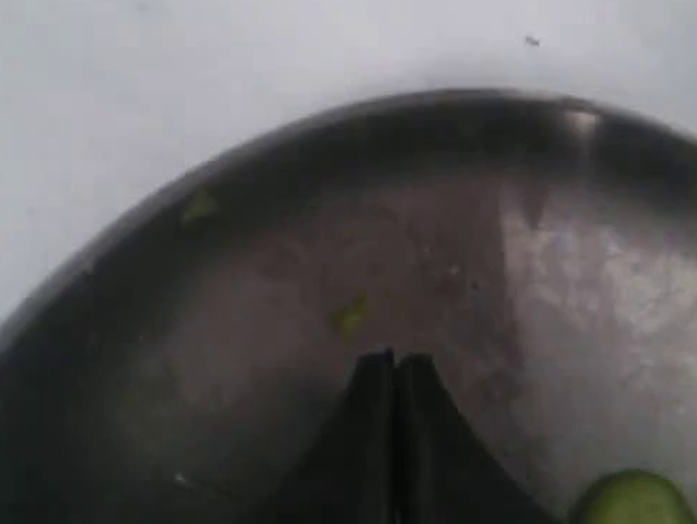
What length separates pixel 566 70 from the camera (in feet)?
0.613

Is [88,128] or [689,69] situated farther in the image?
[689,69]

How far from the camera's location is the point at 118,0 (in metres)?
0.156

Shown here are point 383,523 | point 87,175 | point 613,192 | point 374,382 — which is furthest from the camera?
point 613,192

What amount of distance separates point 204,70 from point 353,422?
0.311 ft

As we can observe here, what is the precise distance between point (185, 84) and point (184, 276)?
0.141 feet

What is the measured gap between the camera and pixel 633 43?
0.198m

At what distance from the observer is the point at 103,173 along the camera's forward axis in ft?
0.470

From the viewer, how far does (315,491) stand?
0.078 m

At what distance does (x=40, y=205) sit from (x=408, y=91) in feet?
0.280

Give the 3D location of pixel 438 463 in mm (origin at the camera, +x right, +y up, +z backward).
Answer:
(11, -23, -83)

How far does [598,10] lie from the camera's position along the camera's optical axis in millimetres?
198

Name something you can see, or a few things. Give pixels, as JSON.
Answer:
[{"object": "plate", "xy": [532, 238]}]

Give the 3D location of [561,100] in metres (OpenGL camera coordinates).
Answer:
(0.056, 0.042, -0.178)

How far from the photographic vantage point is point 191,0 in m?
0.161

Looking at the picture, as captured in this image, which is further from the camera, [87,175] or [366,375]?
[87,175]

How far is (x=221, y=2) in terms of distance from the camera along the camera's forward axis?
163 millimetres
